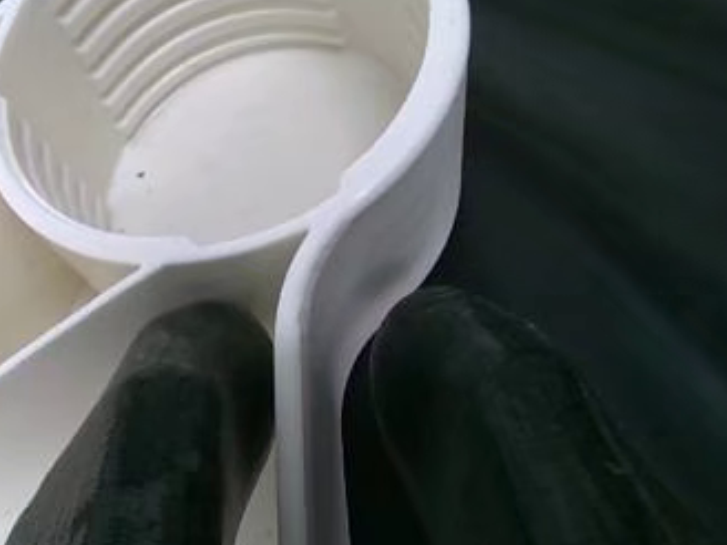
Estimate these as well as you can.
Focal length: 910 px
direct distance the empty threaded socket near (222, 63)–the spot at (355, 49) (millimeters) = 21
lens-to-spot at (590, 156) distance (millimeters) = 133
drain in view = No
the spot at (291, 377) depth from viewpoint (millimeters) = 88
